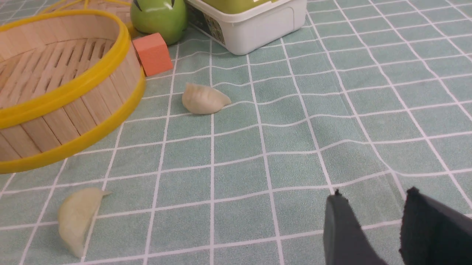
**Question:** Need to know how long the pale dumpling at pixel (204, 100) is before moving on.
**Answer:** 4.9 centimetres.

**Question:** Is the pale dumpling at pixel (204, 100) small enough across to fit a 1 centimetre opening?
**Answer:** No.

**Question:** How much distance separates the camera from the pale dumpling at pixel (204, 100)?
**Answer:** 34.5 centimetres.

